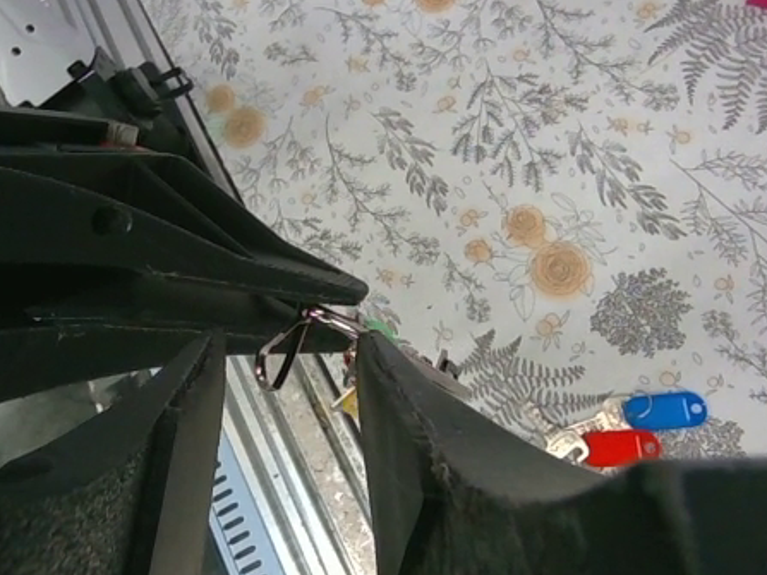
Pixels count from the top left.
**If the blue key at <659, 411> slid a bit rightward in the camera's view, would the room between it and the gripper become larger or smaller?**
larger

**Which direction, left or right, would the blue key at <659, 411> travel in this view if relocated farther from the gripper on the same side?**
right

